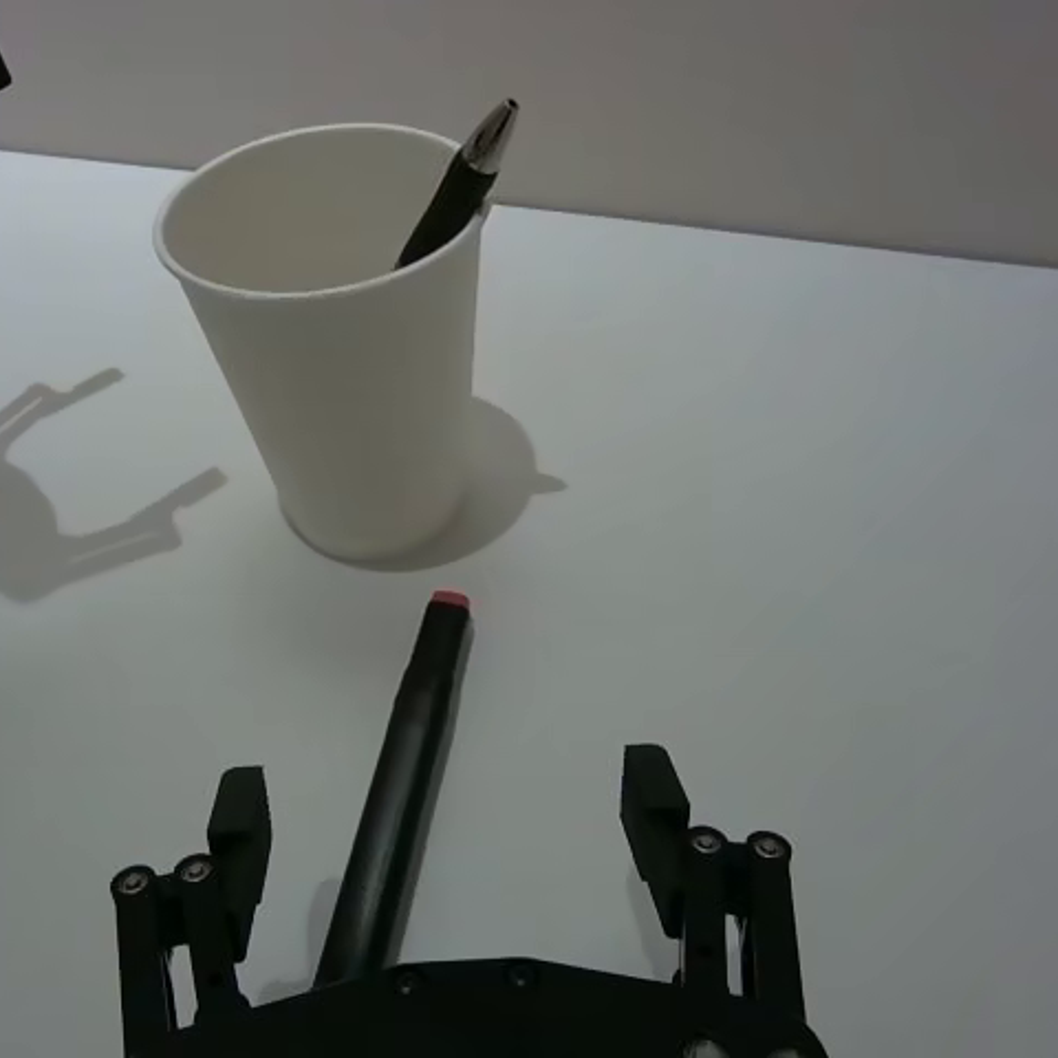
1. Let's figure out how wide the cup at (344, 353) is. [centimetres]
The physical width of the cup at (344, 353) comes out to 7.5 centimetres.
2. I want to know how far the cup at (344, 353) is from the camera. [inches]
The camera sees the cup at (344, 353) at a depth of 8.6 inches.
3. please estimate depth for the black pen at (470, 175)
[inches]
Along the camera's viewing axis, the black pen at (470, 175) is 8.0 inches out.
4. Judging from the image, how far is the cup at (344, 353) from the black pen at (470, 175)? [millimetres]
A straight line from the cup at (344, 353) to the black pen at (470, 175) would be 52 millimetres long.
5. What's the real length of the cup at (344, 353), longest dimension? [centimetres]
At its longest, the cup at (344, 353) measures roughly 12.6 centimetres.
